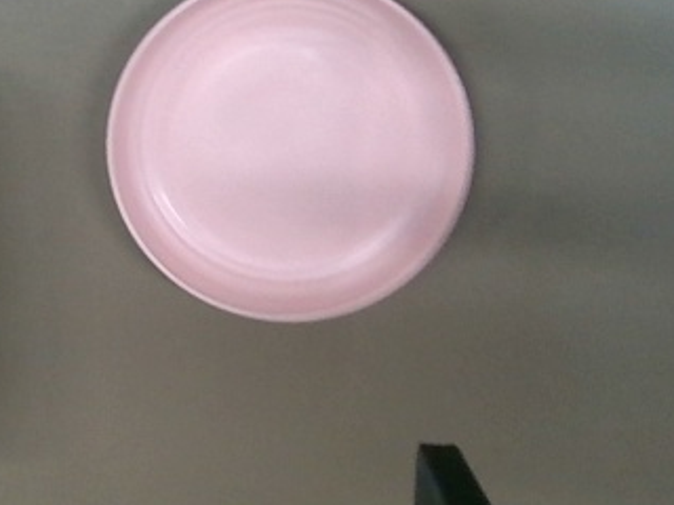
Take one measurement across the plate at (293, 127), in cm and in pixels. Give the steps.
Actual size ~ 20.4 cm
Edge pixels: (108, 146), (472, 146)
Size in the image = 472 - 108 = 364 px
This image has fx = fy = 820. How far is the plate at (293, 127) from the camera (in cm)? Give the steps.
Distance = focal length * actual size / size in the image = 820 * 20.4 / 364 = 46.0 cm
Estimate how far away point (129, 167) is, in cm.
46.9
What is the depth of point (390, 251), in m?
0.476
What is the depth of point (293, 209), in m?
0.479
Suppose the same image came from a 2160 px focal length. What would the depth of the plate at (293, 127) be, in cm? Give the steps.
Distance = focal length * actual size / size in the image = 2160 * 20.4 / 364 = 121.1 cm
